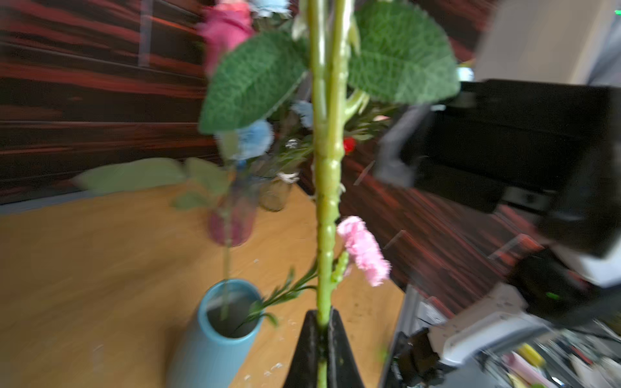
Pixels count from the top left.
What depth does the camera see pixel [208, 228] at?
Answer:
54.3 centimeters.
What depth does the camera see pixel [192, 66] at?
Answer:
46.6 centimeters.
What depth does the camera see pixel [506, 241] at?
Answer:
62.0 centimeters.
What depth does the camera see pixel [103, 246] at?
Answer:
40.7 centimeters.
